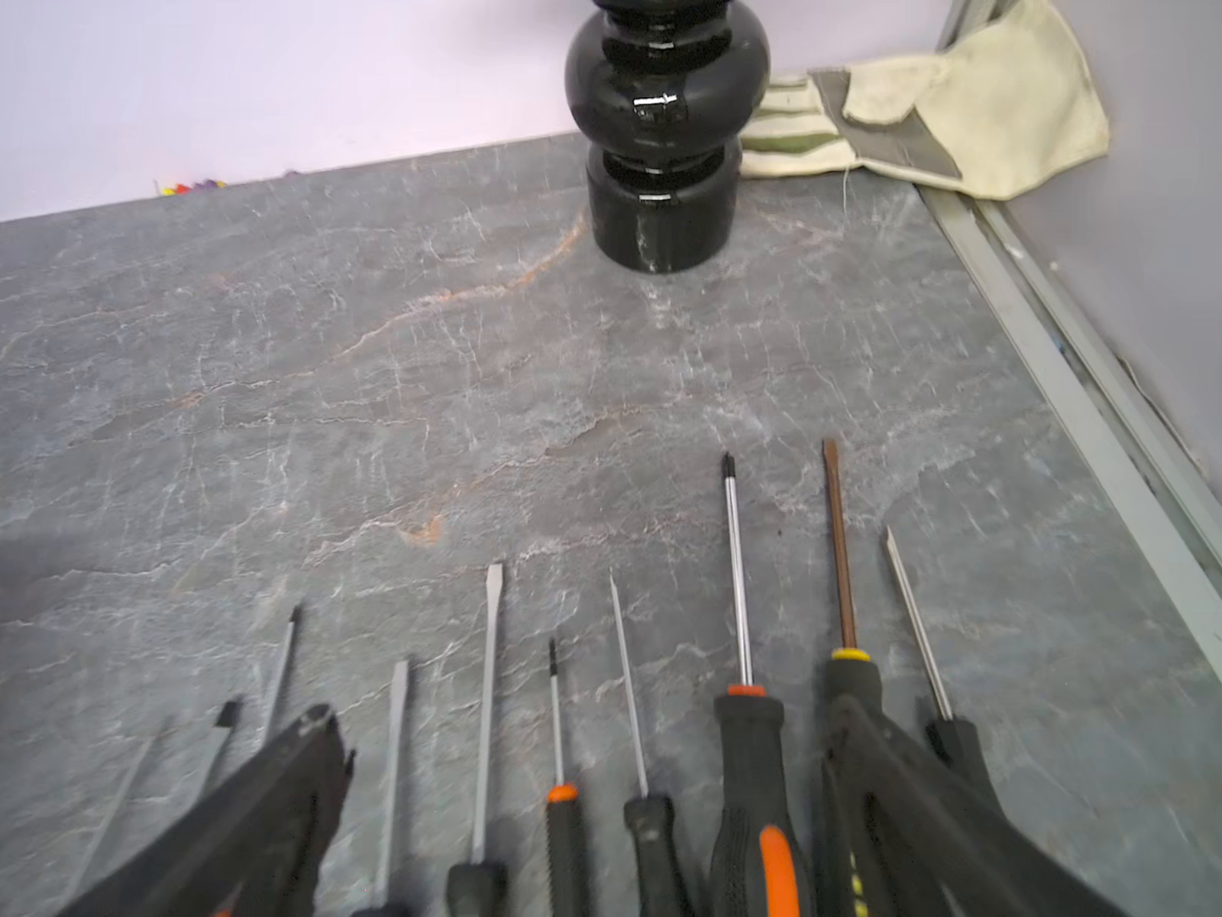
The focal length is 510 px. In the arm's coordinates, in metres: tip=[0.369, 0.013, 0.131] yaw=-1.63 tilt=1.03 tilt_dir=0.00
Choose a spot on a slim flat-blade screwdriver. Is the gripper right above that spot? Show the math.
Slim flat-blade screwdriver: pixel (477, 876)
Going straight down, the gripper lands at: (619, 768)
Offset right in the picture ≈ -0.046 m
Offset up in the picture ≈ -0.030 m
Picture right, in the arm's axes = (cos(yaw), sin(yaw)) = (cos(-1.63), sin(-1.63)) = (-0.059, -0.998)
Picture up, in the arm's axes = (-sin(yaw), cos(yaw)) = (0.998, -0.059)
Move = offset right · picture right + offset up · picture up = -0.046 · (-0.059, -0.998) + (-0.030) · (0.998, -0.059) = (-0.027, 0.048) m
Goal = tip + move = (0.369, 0.013) + (-0.027, 0.048) = (0.342, 0.061) m
Distance to move = √((-0.027)² + 0.048²) = 0.055 m
Lined up (within 0.02 m)? 0.055 ≥ 0.02, so no
